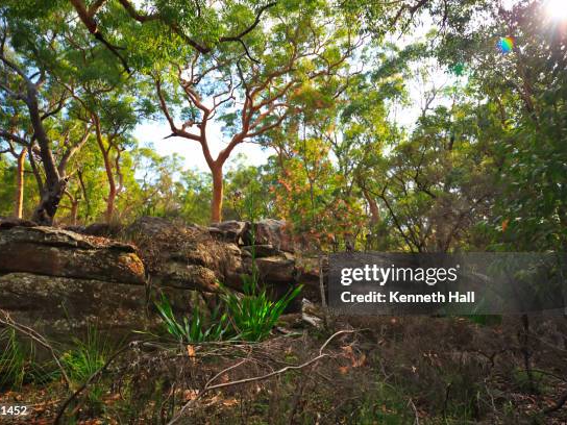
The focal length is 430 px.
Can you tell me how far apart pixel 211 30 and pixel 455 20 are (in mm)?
4906

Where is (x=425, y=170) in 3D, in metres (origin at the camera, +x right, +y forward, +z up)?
(3.62, 11.13, 1.07)

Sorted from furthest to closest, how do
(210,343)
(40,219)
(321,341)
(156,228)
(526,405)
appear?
(40,219), (156,228), (321,341), (526,405), (210,343)

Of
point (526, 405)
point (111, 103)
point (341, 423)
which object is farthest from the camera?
point (111, 103)

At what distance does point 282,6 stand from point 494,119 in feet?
28.2

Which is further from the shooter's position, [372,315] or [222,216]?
[222,216]

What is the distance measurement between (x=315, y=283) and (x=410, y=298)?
215 cm

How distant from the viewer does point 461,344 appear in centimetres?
658

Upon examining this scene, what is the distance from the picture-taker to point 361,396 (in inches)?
129

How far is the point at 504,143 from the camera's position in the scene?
4.84 meters

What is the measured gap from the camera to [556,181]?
3624mm

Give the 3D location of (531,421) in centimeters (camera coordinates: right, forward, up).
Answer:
(199, 354, -168)

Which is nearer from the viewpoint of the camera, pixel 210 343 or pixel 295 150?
pixel 210 343

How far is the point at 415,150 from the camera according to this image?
37.3 feet

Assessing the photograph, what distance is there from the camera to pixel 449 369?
441 cm

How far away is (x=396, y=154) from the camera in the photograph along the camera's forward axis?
11.6 meters

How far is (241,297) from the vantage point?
26.3ft

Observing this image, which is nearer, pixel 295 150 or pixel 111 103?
pixel 295 150

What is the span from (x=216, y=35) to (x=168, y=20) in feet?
4.81

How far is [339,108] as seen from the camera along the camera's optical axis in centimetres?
1927

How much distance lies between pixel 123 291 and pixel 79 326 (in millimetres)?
803

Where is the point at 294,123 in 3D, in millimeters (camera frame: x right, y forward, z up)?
(345, 13891, 2857)

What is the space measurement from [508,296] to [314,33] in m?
14.9
